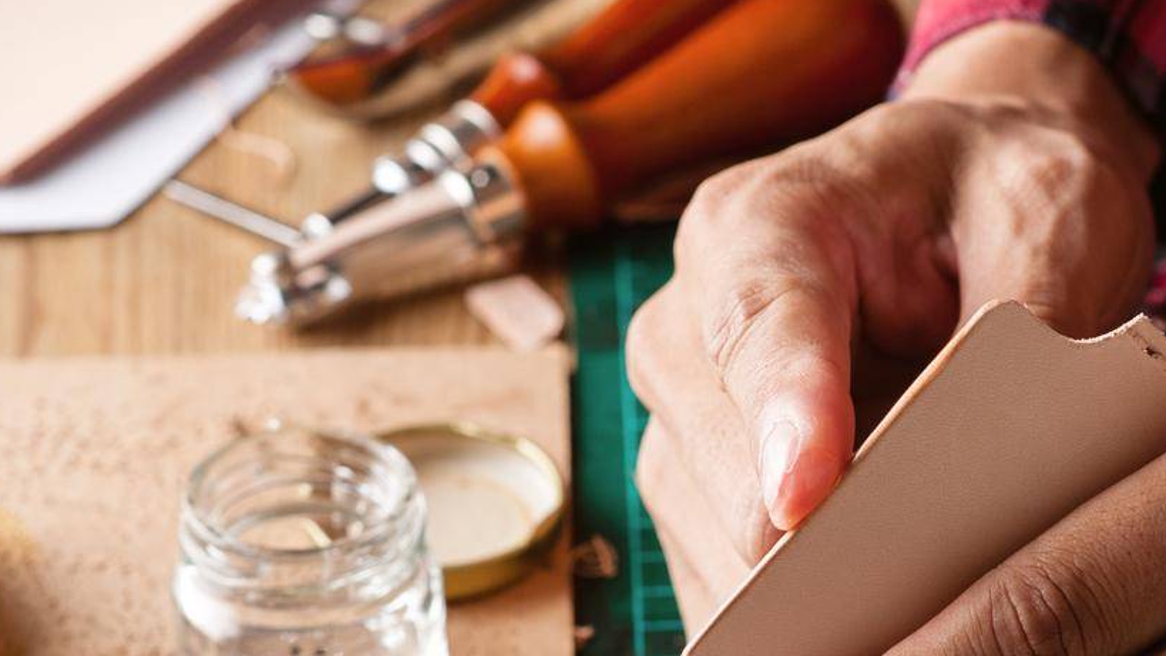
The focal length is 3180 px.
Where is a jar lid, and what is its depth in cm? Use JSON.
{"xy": [481, 501], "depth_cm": 52.5}
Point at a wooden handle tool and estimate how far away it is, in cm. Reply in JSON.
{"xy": [602, 147], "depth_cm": 57.1}
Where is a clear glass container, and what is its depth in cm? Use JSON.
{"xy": [309, 595], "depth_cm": 47.7}
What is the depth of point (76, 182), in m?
0.58
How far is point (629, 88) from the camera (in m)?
0.58
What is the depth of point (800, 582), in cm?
39.4
